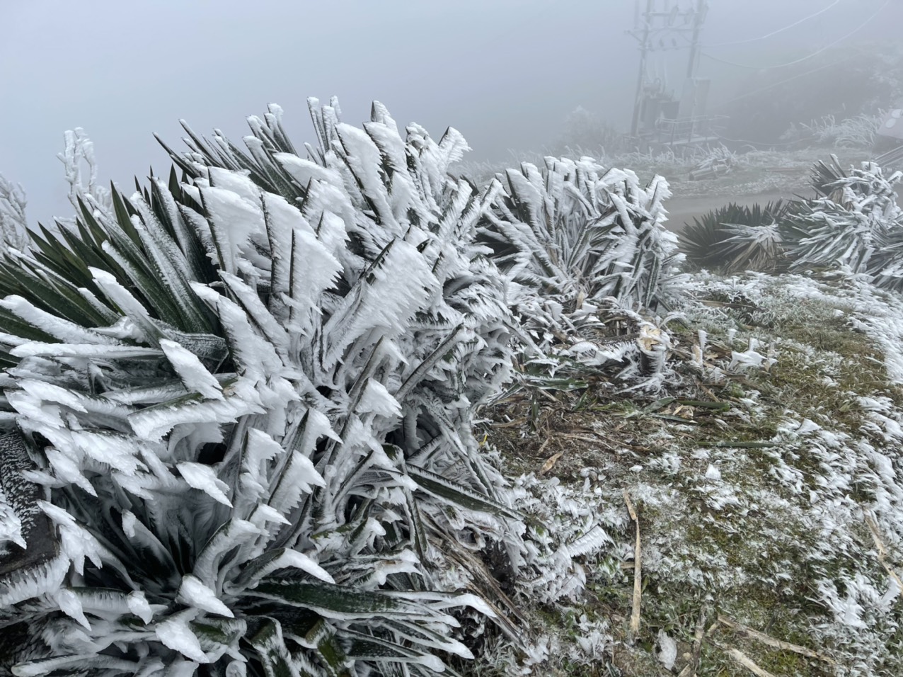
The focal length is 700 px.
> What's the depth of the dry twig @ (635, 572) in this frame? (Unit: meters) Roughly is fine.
2.0 m.
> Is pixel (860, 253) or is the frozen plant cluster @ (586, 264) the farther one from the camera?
Pixel (860, 253), by depth.
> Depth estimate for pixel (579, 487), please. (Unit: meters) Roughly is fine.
Approximately 2.2 m.
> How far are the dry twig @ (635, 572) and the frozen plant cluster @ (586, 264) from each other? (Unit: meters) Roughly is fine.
I get 1.7 m.
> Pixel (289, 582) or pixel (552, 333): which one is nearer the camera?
That's pixel (289, 582).
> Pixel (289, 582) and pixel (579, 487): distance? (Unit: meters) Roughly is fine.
My estimate is 1.0 m.
